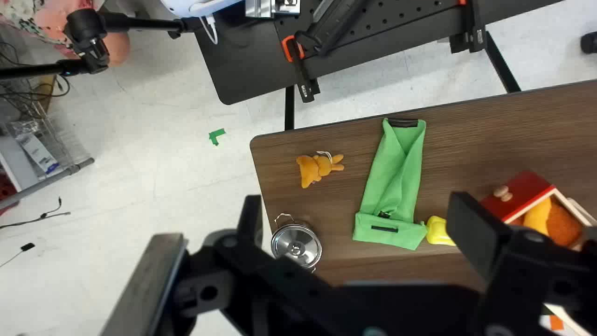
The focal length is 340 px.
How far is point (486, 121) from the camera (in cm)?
57.1
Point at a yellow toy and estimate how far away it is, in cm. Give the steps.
Pixel: (315, 166)
Endpoints: (300, 172), (338, 163)
Apparent size = sqrt((338 - 300)^2 + (172 - 163)^2) = 39 px
Real size: about 7.4 cm
Distance = focal length * real size / apparent size = 340 * 7.4 / 39 = 64.5 cm
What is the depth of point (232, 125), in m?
1.473
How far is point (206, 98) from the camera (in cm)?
144.6
